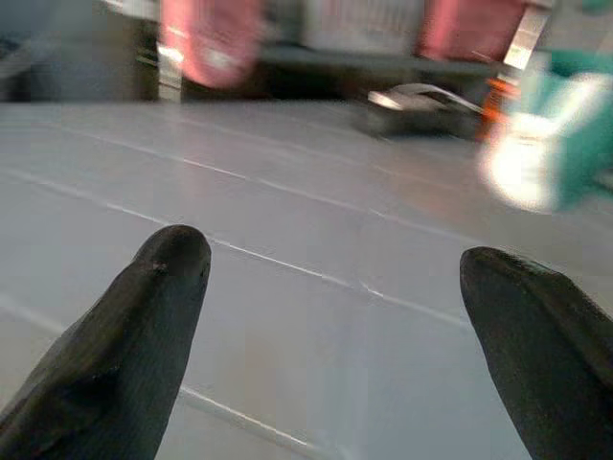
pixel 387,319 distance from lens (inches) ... 8.8
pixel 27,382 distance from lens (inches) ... 2.5
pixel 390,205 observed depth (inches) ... 14.0
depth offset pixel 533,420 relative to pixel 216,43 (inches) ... -17.3
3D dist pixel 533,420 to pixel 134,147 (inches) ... 16.4
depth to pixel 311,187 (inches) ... 14.5
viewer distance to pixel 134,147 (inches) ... 15.9
